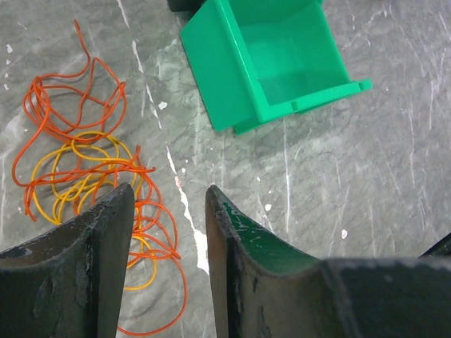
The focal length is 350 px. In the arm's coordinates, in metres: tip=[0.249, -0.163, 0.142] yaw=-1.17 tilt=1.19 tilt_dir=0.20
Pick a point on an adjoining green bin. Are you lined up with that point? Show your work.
Adjoining green bin: at (262, 53)
Spot straight below the gripper: (97, 209)
Error right in the picture ≈ 0.163 m
Error up in the picture ≈ 0.172 m
Picture right, in the arm's axes = (cos(yaw), sin(yaw)) = (cos(-1.17), sin(-1.17)) = (0.390, -0.921)
Picture up, in the arm's axes = (-sin(yaw), cos(yaw)) = (0.921, 0.390)
Move = error right × picture right + error up × picture up = 0.163 × (0.390, -0.921) + 0.172 × (0.921, 0.390) = (0.222, -0.083) m
Goal = tip + move = (0.249, -0.163) + (0.222, -0.083) = (0.471, -0.246) m
Distance to move = √(0.222² + (-0.083)²) = 0.237 m
Lined up (within 0.02 m)? 0.237 ≥ 0.02, so no
